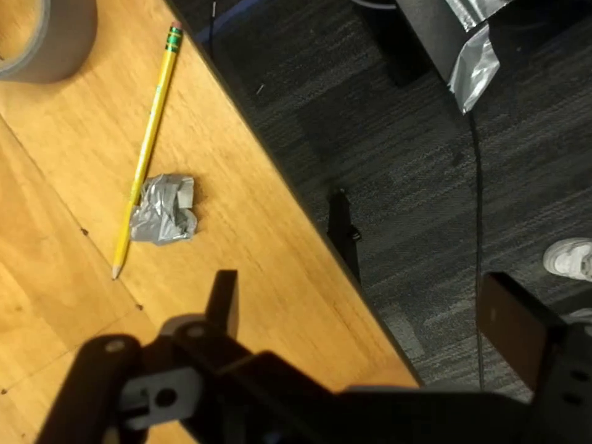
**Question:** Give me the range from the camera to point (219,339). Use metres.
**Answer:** roughly 0.111 m

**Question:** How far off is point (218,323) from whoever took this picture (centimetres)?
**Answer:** roughly 12.4 cm

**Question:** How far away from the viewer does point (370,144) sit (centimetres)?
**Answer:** roughly 129.8 cm

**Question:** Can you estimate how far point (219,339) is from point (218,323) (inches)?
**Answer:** roughly 0.5 in

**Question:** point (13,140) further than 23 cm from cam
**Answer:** yes

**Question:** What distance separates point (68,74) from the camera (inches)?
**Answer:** roughly 11.6 in

